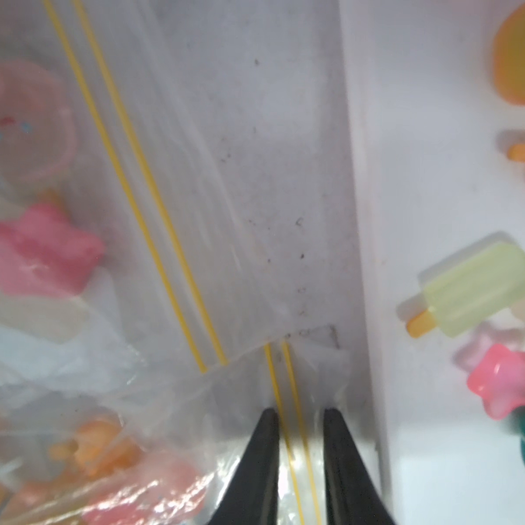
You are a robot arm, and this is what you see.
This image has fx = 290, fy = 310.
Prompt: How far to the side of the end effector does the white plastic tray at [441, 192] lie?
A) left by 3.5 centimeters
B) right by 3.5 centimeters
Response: B

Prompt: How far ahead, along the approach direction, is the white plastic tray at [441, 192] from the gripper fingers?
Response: 1.2 centimeters

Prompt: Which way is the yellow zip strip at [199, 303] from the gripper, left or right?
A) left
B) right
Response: A

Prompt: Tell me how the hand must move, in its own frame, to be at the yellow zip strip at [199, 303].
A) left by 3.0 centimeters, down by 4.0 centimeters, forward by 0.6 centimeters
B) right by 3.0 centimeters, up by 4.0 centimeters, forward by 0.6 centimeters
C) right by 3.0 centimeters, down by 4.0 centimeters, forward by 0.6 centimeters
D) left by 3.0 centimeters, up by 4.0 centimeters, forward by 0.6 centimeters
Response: D

